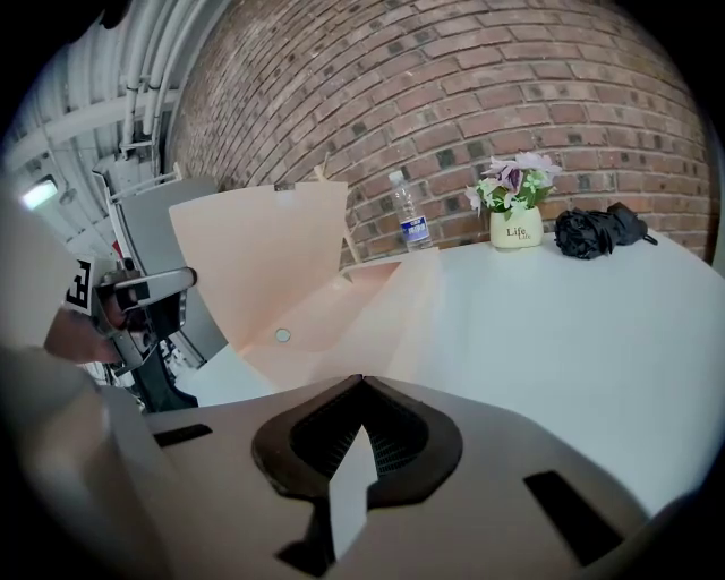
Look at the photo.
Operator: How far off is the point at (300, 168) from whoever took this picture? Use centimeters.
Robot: 51.1 centimeters
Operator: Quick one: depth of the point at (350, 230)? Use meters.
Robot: 0.570 meters
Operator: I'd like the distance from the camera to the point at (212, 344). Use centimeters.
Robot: 61.9 centimeters
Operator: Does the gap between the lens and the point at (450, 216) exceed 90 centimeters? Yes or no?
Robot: No
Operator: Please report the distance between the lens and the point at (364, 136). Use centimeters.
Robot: 38.2 centimeters
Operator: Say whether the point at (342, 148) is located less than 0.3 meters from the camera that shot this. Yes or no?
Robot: No
